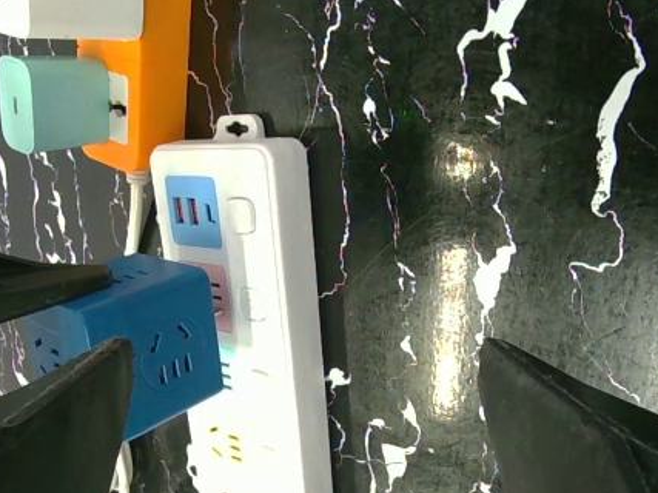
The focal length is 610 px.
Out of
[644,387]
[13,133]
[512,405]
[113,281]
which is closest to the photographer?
[512,405]

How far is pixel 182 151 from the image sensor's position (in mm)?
278

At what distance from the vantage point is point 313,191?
0.279 m

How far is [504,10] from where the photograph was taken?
8.38 inches

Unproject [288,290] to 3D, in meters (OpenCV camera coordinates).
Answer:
(-0.018, 0.019, 0.265)

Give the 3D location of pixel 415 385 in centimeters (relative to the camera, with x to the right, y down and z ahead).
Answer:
(3.9, 6.3, 27.2)

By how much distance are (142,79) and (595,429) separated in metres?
0.258

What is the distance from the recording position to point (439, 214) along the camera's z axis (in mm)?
245

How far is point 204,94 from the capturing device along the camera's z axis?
0.303 meters

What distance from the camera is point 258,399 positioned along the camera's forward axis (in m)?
0.290

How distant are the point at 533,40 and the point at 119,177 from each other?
0.248m

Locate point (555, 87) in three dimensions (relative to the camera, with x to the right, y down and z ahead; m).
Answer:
(0.077, -0.054, 0.209)

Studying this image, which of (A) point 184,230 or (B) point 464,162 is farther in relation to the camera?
(A) point 184,230

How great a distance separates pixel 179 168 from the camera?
281mm

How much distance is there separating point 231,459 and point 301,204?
14.6 cm

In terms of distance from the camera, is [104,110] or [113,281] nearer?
[113,281]

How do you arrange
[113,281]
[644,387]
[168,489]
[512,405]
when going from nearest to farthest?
[512,405], [644,387], [113,281], [168,489]

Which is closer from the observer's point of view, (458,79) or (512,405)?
(512,405)

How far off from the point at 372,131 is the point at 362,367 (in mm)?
111

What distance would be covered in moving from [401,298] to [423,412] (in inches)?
2.15

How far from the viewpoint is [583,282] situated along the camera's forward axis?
0.219 meters

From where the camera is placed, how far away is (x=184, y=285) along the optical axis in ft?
0.803

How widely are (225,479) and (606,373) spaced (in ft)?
0.670
